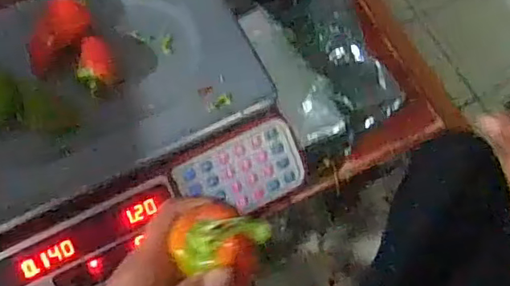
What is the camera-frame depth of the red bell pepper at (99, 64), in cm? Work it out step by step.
Opposite edges: (94, 35), (94, 94)
Physical size across the line of sight ≈ 5.8 cm
Size in pixels = 94 - 35 = 59 px
Focal length ≈ 560 px
Depth = focal length × physical size / size in pixels = 560 × 5.8 / 59 = 55.1 cm
